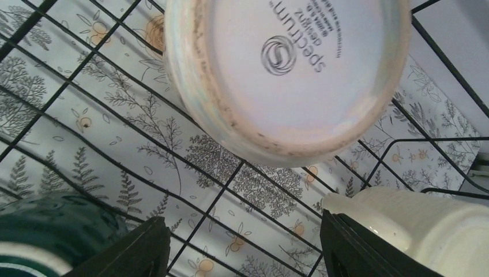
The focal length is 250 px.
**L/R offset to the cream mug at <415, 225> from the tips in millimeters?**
109 mm to the right

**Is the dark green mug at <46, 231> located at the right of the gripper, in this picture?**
no

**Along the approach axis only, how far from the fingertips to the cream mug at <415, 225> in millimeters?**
54 mm

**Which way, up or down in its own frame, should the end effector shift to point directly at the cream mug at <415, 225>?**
down

